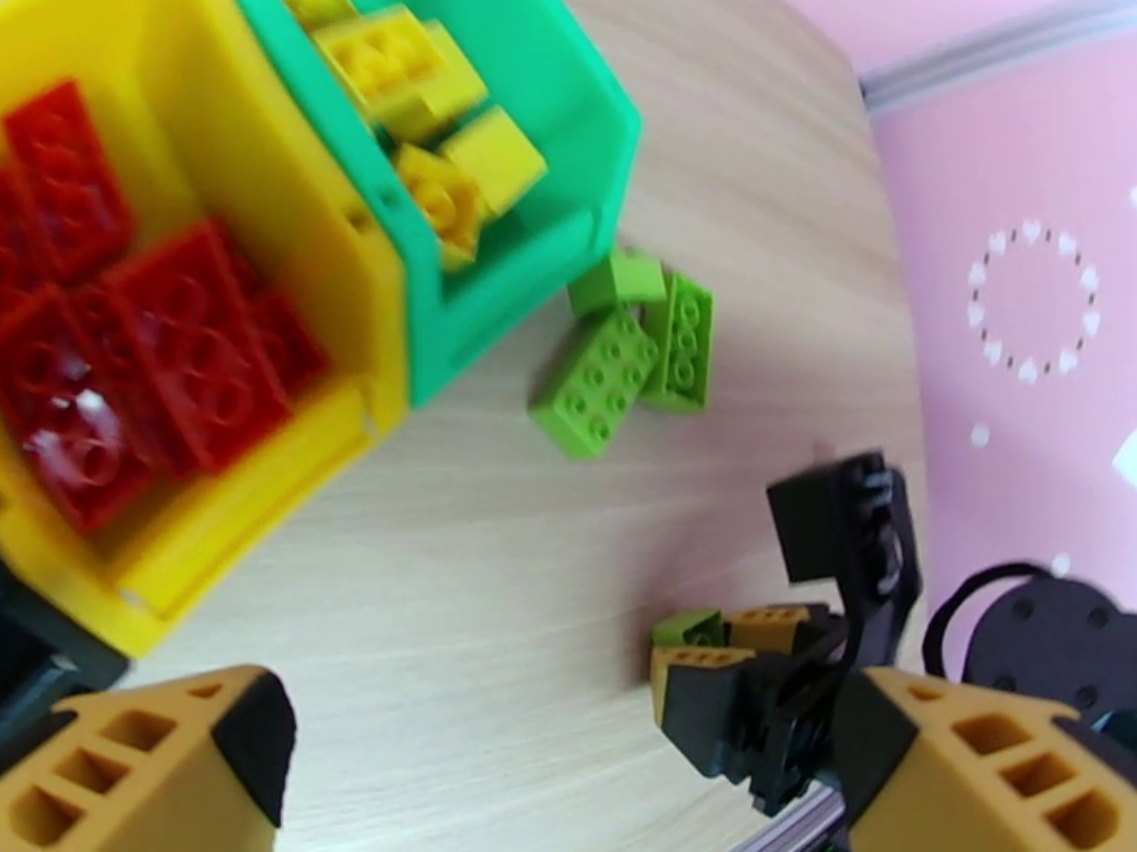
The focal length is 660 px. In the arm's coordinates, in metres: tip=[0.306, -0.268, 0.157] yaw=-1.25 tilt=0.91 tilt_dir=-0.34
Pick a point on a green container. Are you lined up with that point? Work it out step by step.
Green container: pixel (554, 53)
Going straight down, the gripper lands at: (297, 600)
Offset right in the picture ≈ 0.055 m
Offset up in the picture ≈ 0.201 m
Picture right, in the arm's axes = (cos(yaw), sin(yaw)) = (cos(-1.25), sin(-1.25)) = (0.315, -0.949)
Picture up, in the arm's axes = (-sin(yaw), cos(yaw)) = (0.949, 0.315)
Move = offset right × picture right + offset up × picture up = 0.055 × (0.315, -0.949) + 0.201 × (0.949, 0.315) = (0.208, 0.011) m
Target = tip + move = (0.306, -0.268) + (0.208, 0.011) = (0.514, -0.257) m
Distance to move = √(0.208² + 0.011²) = 0.208 m
Lined up (within 0.02 m)? 0.208 ≥ 0.02, so no
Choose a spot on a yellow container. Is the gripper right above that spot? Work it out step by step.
Yellow container: pixel (330, 176)
Going straight down, the gripper lands at: (297, 600)
Offset right in the picture ≈ -0.024 m, after correcting for the viewing angle (in raw pixels, the point is right of the landing spot)
Offset up in the picture ≈ 0.113 m
Picture right, in the arm's axes = (cos(yaw), sin(yaw)) = (cos(-1.25), sin(-1.25)) = (0.315, -0.949)
Picture up, in the arm's axes = (-sin(yaw), cos(yaw)) = (0.949, 0.315)
Move = offset right × picture right + offset up × picture up = -0.024 × (0.315, -0.949) + 0.113 × (0.949, 0.315) = (0.100, 0.058) m
Target = tip + move = (0.306, -0.268) + (0.100, 0.058) = (0.406, -0.210) m
Distance to move = √(0.100² + 0.058²) = 0.116 m
Lined up (within 0.02 m)? 0.116 ≥ 0.02, so no
